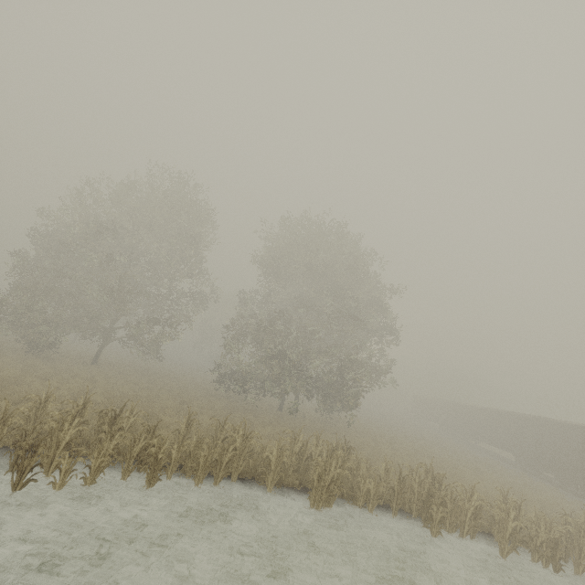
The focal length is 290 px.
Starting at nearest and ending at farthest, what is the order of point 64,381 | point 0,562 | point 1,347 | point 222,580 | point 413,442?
1. point 0,562
2. point 222,580
3. point 64,381
4. point 1,347
5. point 413,442

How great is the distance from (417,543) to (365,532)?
6.04ft

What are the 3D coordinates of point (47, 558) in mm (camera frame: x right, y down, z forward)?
(-4660, 5060, 5574)

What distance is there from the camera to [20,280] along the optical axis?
22.6m

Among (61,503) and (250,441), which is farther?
(250,441)

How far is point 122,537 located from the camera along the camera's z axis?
6.62m

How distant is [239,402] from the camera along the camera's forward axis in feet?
84.3

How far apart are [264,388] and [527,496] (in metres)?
16.9

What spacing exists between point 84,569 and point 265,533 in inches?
171

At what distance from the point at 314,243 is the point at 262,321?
8346mm

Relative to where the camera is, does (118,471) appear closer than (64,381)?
Yes

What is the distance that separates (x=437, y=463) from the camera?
19672 mm

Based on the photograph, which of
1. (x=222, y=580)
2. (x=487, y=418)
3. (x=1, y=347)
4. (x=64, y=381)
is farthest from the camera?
(x=487, y=418)

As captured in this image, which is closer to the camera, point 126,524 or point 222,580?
point 222,580

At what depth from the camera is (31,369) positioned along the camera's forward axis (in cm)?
1733

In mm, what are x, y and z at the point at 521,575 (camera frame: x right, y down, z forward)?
(7339, 9067, 9375)

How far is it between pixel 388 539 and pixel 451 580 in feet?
6.05

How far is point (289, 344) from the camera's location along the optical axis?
25719 mm

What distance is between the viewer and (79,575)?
17.8ft

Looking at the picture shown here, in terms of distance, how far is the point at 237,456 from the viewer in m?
10.3
